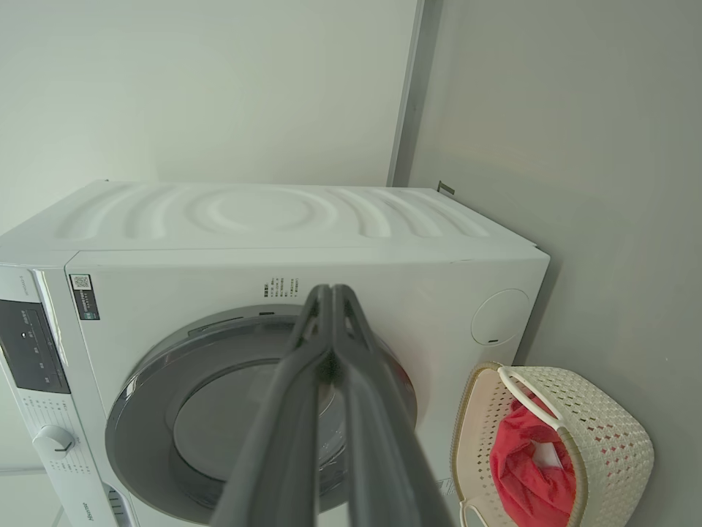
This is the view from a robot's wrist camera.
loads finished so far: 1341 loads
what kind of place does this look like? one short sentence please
it looks like a laundry area with plain, pale walls.
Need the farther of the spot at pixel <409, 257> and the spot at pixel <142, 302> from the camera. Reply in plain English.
The spot at pixel <409, 257> sits farther back.
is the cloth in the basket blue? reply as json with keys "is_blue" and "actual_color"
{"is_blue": false, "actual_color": "red"}
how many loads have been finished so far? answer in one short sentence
1341 loads have been finished so far.
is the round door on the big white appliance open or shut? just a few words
it looks shut
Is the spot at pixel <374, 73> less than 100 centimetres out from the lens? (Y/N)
Y
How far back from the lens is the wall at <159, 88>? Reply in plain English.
About 58.1 centimetres from the camera.
